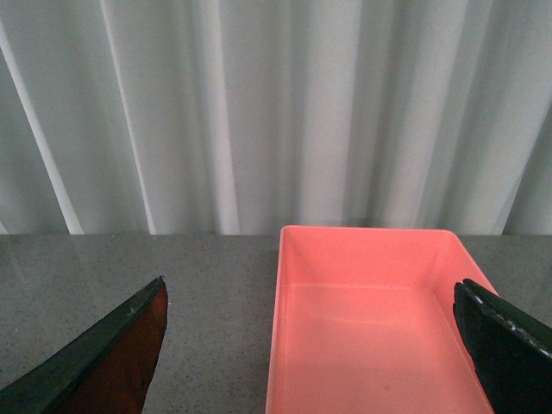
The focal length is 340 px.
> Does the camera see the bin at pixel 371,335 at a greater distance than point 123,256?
nope
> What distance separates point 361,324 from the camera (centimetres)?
The depth of point 361,324 is 47.1 centimetres.
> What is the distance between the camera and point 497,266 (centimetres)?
The estimated depth of point 497,266 from the camera is 58.2 centimetres.
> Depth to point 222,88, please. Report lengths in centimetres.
From the lens, point 222,88 is about 52.8 centimetres away.
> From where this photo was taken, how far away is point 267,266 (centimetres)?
The camera is separated from point 267,266 by 59.0 centimetres.
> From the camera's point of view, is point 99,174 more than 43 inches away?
nope
